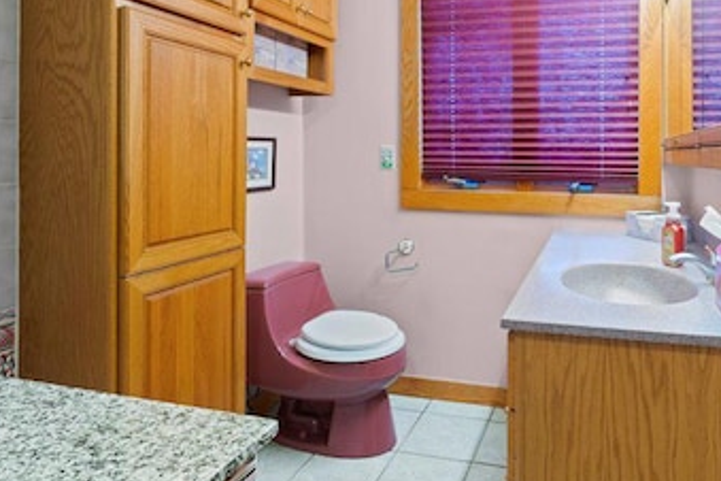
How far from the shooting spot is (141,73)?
4.86 ft

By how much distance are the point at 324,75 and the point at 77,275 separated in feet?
4.74

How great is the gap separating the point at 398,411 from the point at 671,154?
65.8 inches

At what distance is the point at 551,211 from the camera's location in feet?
7.38

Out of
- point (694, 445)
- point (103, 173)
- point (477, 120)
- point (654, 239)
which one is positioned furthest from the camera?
point (477, 120)

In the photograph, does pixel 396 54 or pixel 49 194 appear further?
pixel 396 54

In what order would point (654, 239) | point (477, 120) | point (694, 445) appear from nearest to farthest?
point (694, 445) → point (654, 239) → point (477, 120)

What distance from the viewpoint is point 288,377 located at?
2.17 meters

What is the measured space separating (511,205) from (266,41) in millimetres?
1285

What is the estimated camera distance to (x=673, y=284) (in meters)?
1.38

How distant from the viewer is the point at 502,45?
7.47 feet

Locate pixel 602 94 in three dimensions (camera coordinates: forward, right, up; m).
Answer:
(2.10, 1.11, 0.66)

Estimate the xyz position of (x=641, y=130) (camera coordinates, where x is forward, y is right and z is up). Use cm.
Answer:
(202, 124, 48)

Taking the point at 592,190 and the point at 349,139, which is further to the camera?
the point at 349,139

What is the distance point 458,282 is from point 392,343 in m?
0.57

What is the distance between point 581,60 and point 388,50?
0.95m

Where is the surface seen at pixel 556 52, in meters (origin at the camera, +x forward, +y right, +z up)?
(2.17, 0.91, 0.88)

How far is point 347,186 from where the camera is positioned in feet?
8.84

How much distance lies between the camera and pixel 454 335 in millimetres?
2554

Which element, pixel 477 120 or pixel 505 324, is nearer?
pixel 505 324

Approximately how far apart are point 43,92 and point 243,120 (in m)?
0.55

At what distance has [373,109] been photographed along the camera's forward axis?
2.57 meters

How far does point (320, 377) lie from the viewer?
6.89 ft
